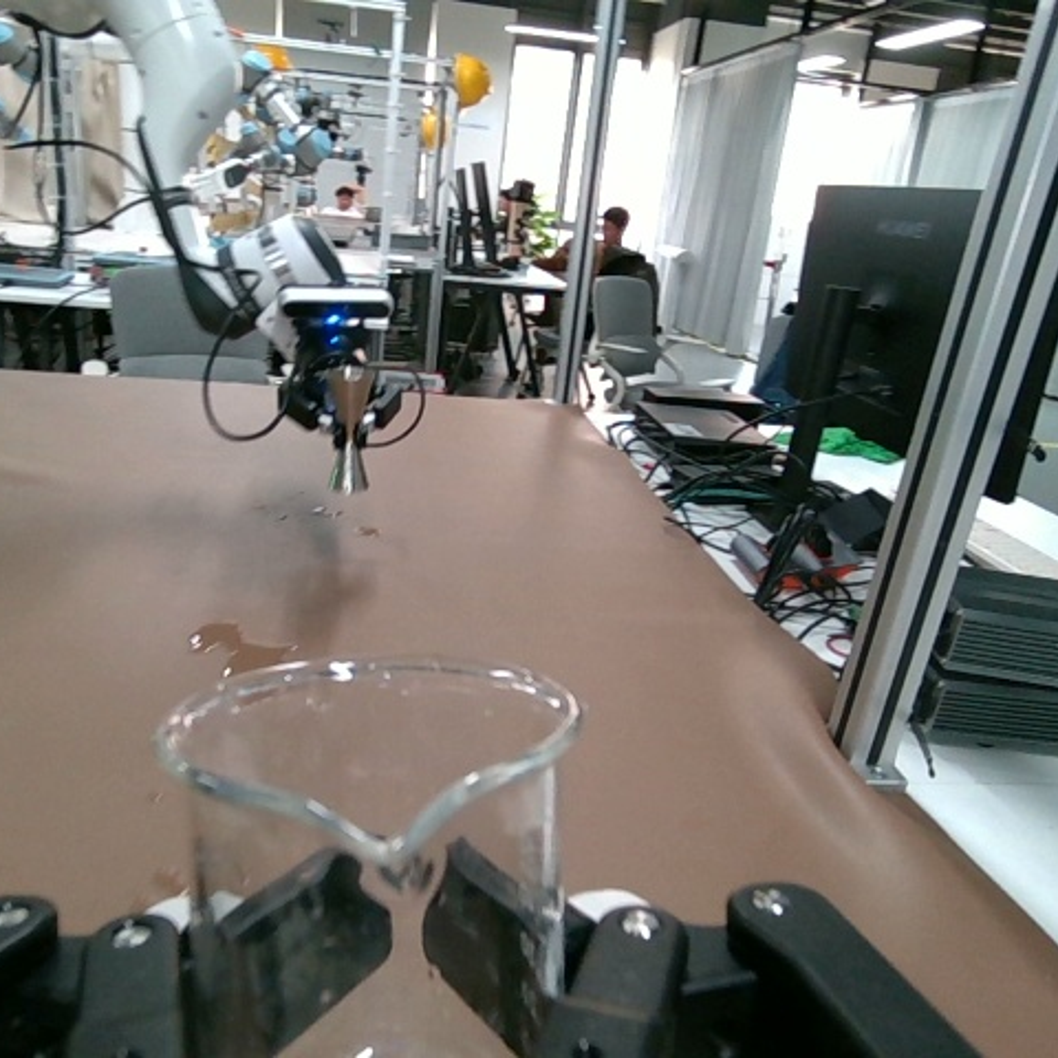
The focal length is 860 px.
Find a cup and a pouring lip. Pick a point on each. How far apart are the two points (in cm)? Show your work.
Cup: at (382, 902), depth ≈ 10.4 cm
Pouring lip: at (378, 847), depth ≈ 10.5 cm
Gap in the image plane ≈ 0.6 cm
Depth gap = 10.5 − 10.4 = 0.1 cm
Total distance = √(gap in the image plane² + depth gap²) = √(0.6² + 0.1²) = 0.6 cm
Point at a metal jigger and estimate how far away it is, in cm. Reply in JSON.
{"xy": [353, 380], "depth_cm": 86.6}
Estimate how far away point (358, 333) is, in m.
0.896
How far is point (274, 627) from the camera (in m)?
0.788
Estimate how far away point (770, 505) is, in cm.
122.4
